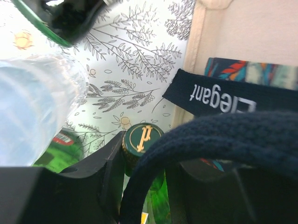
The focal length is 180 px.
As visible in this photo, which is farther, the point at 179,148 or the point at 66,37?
the point at 66,37

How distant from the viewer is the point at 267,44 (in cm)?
9.9

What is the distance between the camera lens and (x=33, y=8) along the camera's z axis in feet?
0.418

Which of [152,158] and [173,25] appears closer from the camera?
[152,158]

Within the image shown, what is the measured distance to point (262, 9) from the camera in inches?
4.18

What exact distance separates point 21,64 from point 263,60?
0.452ft

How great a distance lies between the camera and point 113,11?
179 mm

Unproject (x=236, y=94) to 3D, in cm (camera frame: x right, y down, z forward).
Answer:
(5.7, -1.2, 11.3)

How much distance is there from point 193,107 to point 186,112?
0.060 metres

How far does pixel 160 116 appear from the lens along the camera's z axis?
8.83 inches

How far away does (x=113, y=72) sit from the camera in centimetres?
20.1

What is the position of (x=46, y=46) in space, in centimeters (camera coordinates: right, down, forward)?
(-10.2, -6.9, 18.6)

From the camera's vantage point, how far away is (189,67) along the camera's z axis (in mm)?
202

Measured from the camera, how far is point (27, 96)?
9.2cm

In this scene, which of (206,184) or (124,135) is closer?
(206,184)

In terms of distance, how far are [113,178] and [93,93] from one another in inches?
5.23

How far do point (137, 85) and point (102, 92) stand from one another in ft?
0.135
